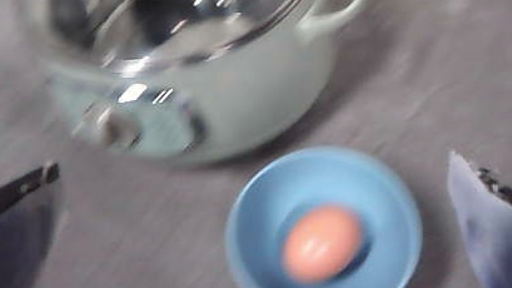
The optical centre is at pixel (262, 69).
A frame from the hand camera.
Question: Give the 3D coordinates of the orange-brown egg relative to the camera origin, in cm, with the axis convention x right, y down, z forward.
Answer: (3.9, 11.5, 37.2)

